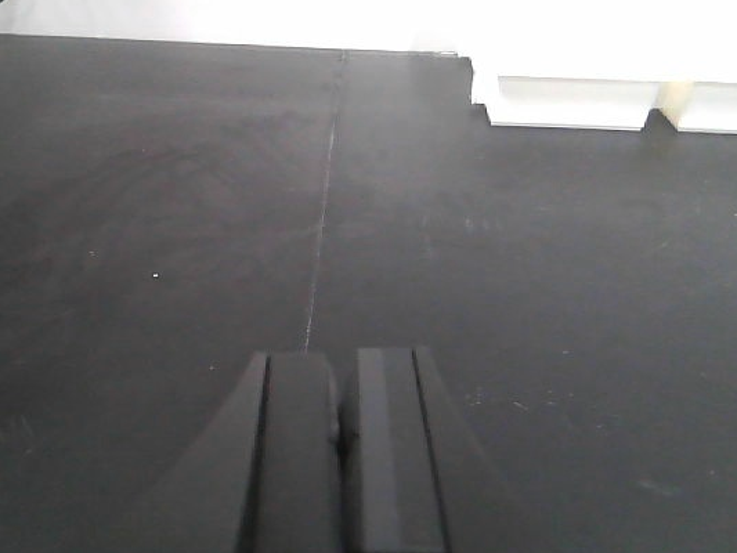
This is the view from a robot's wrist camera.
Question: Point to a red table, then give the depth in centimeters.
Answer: I can't answer that: there isn't a red table in the photo.

Question: Tell me the distance between the camera and the point at (0, 526). I need it in centimeters. Answer in a sentence.
Answer: In this image, the depth of the point at (0, 526) is roughly 26.0 centimeters.

Question: So how far away from us is the black table at (116, 205) in this picture? I need it in centimeters. Answer in a sentence.
Answer: From the viewpoint of this photo, the black table at (116, 205) is 45.2 centimeters away.

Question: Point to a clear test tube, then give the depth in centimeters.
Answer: I can't tell, because I don't see any clear test tube.

